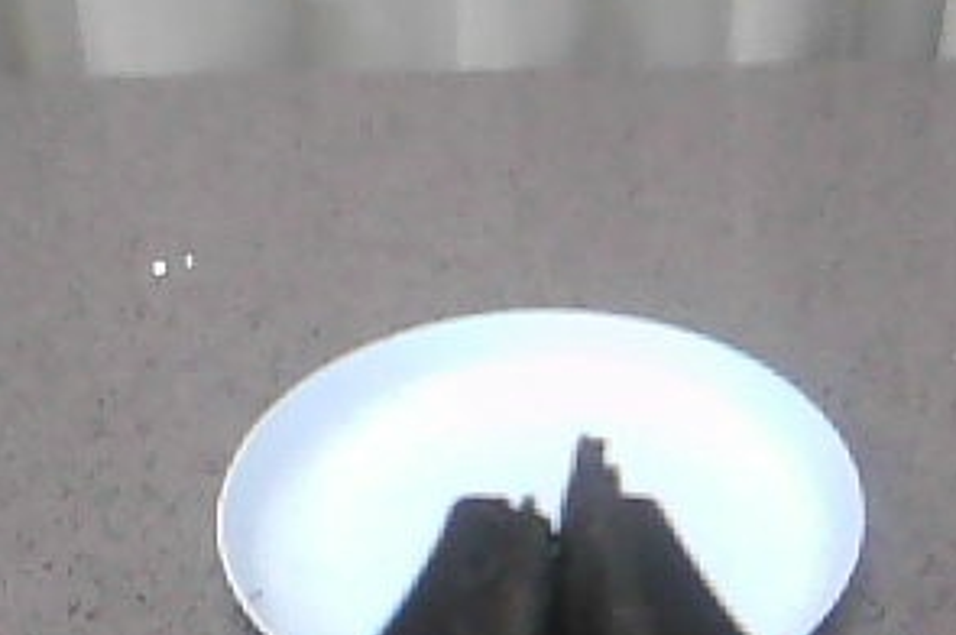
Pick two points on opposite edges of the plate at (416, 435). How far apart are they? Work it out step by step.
Real size ≈ 18.4 cm
Edges: (219, 510), (856, 474)
Size in the image = √((856 − 219)² + (510 − 474)²) = 638 px
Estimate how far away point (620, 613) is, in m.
0.100
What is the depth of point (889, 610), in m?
0.442
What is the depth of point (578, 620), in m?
0.108
